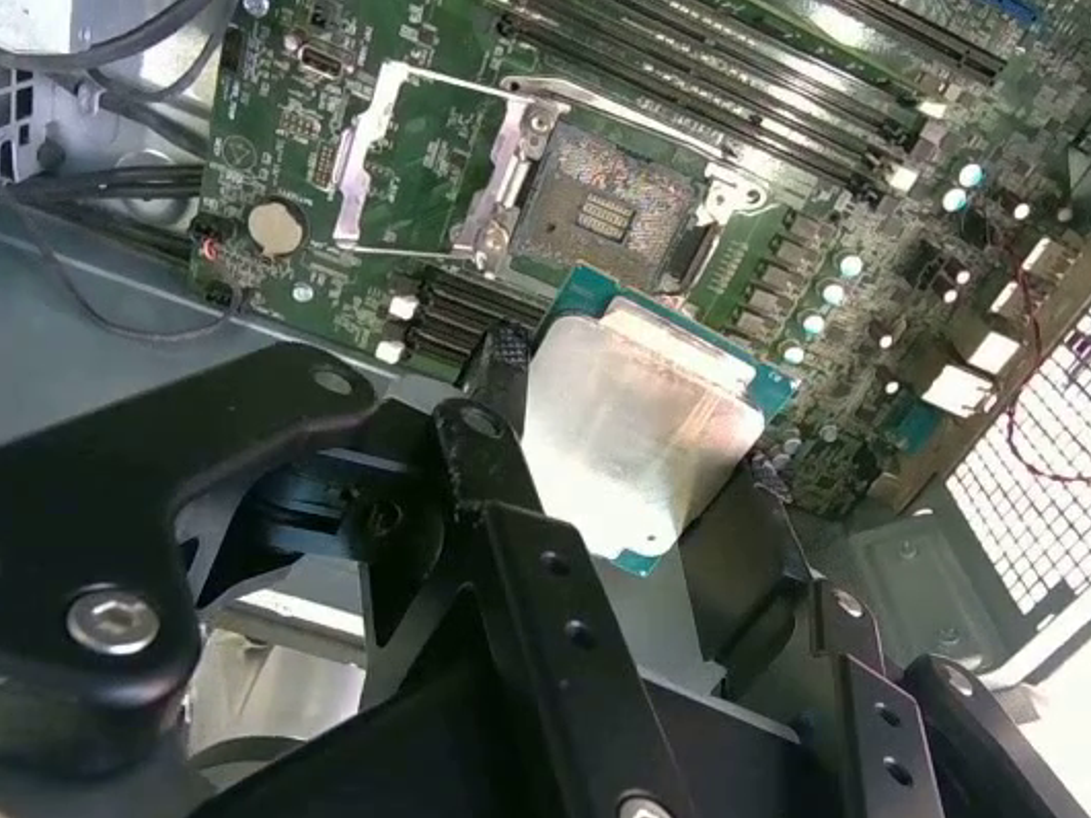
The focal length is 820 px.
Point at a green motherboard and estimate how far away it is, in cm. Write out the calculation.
Position in the image: (824, 171)
Opposite edges: (198, 251), (1069, 251)
Size in the image = 1069 - 198 = 871 px
True size: about 32.0 cm
Distance = focal length * true size / size in the image = 820 * 32.0 / 871 = 30.1 cm
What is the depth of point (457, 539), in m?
0.09
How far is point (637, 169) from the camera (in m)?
0.29
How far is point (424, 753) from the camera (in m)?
0.07
